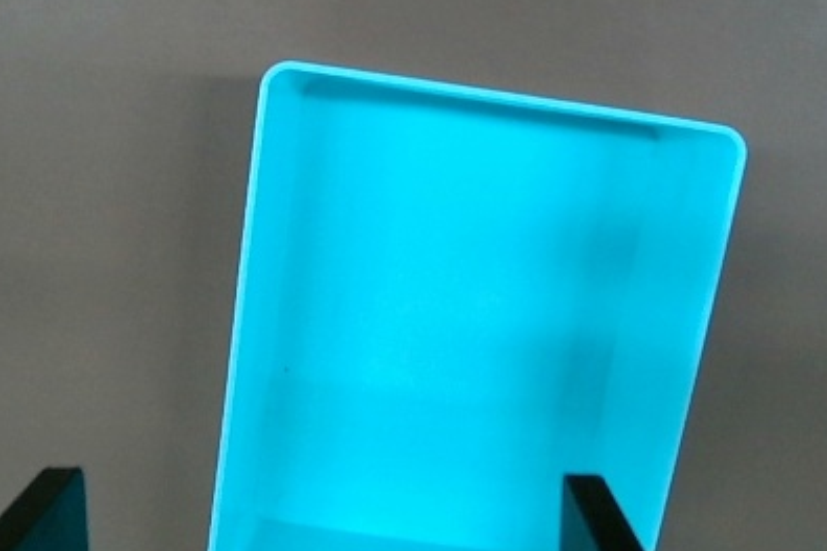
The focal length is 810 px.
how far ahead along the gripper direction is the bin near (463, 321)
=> 333 millimeters
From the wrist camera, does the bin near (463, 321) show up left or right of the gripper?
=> right
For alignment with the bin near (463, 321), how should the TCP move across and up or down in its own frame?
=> right by 63 millimeters / down by 57 millimeters
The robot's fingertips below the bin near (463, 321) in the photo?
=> yes
